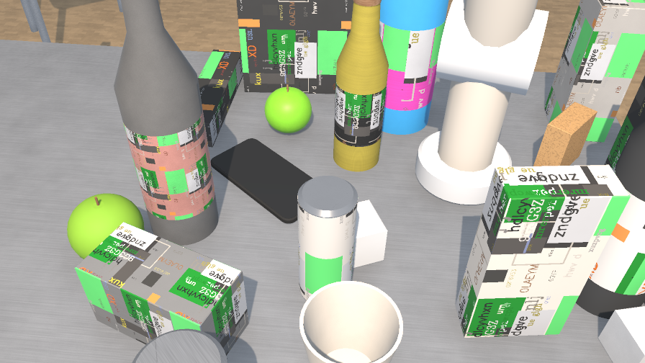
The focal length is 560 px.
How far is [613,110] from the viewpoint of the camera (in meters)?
0.738

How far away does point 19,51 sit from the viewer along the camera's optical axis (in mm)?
933

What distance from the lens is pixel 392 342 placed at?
461 mm

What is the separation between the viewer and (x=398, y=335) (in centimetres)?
44.3

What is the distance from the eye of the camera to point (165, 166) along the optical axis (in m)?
0.544

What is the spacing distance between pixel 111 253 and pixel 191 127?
13.5 cm

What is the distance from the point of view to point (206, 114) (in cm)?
74.0

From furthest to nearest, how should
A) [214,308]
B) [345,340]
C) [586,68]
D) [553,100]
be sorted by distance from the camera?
[553,100] → [586,68] → [345,340] → [214,308]

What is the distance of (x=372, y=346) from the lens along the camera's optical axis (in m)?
0.506

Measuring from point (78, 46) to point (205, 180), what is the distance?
0.516 m

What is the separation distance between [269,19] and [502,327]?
497 millimetres

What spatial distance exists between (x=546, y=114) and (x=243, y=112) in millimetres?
439

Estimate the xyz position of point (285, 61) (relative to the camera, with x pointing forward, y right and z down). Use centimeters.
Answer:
(81.6, -5.4, -17.3)

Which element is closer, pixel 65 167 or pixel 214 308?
pixel 214 308

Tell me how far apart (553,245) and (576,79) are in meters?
0.344

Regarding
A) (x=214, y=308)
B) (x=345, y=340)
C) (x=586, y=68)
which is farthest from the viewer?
(x=586, y=68)

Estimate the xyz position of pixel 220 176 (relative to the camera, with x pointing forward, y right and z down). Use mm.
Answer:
(707, -128, -6)

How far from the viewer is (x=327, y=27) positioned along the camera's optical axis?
0.779m

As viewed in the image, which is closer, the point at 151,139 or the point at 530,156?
the point at 151,139

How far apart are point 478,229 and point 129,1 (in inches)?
13.74

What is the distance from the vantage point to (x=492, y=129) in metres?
0.630

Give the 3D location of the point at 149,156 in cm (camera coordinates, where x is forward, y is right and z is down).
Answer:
(53.8, -16.5, -2.4)
